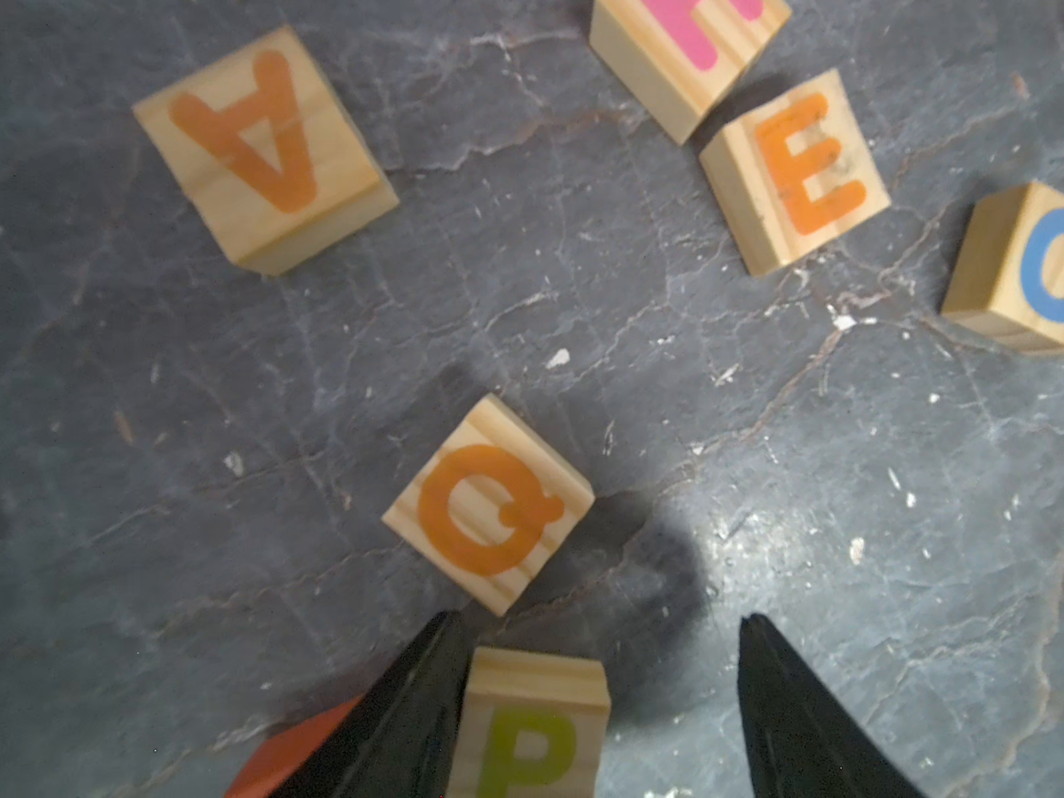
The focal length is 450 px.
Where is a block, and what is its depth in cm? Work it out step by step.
Location: (264, 148)
Opposite edges: (190, 201), (343, 108)
Span in the image = √((343 - 190)² + (201 - 108)²) = 179 px
Real span ≈ 3.1 cm
Distance from the camera = focal length · real span / span in the image = 450 · 3.1 / 179 = 7.8 cm
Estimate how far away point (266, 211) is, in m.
0.079
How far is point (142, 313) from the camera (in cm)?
8.9
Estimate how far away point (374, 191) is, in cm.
8.4
